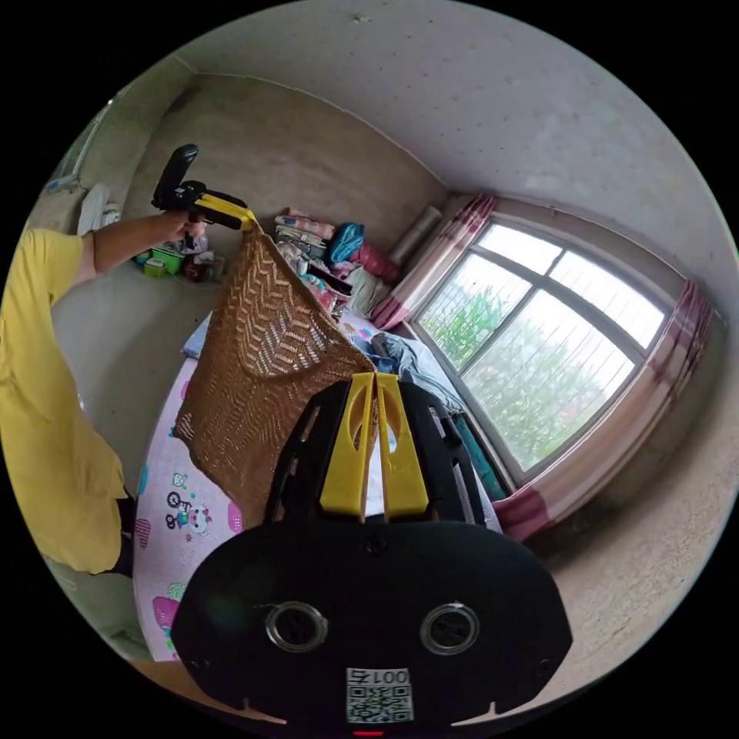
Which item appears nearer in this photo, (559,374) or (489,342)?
(559,374)

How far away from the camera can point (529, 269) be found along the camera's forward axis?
6.111 ft

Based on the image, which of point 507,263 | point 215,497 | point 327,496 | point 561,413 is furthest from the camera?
point 507,263

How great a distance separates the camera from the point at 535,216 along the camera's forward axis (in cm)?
164.0

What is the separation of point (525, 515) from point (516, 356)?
1.48 meters

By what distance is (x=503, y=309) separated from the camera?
2.12 meters

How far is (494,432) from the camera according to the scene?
1.80 metres

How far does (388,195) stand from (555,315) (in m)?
2.79

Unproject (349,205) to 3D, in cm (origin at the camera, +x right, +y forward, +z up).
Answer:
(-32.6, 256.5, 247.2)

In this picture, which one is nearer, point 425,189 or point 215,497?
point 215,497

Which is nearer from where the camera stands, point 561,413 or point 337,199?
point 561,413

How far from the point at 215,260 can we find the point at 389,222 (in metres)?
2.70

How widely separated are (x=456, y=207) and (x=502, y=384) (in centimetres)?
268.1

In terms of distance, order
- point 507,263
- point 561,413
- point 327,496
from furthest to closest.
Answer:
point 507,263, point 561,413, point 327,496

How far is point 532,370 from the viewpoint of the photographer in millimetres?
1748

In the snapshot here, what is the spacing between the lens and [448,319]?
2.74m

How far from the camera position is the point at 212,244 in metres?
2.31

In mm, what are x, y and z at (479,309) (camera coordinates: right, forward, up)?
(1309, 2383, 807)

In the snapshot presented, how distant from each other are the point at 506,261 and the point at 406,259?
163.7 cm

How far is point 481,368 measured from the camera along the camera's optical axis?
2.19 metres

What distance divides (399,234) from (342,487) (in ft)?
12.56

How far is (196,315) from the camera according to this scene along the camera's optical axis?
1997 millimetres

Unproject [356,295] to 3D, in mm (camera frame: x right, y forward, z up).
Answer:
(-222, 2938, 1130)
